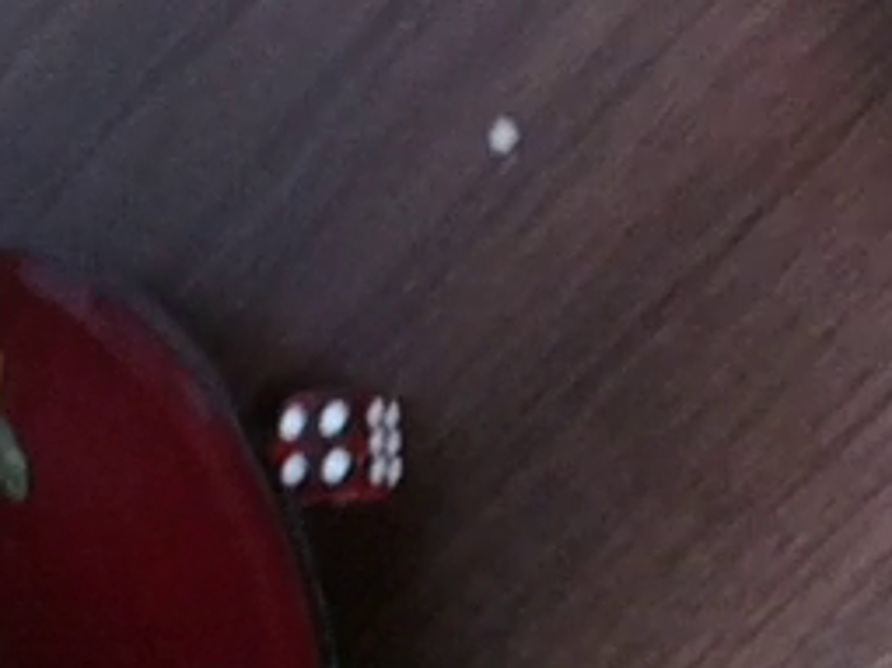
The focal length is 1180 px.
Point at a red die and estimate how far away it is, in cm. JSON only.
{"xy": [334, 452], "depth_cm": 16.9}
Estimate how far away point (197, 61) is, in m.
0.20
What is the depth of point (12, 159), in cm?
20.6
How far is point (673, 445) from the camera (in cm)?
17.3
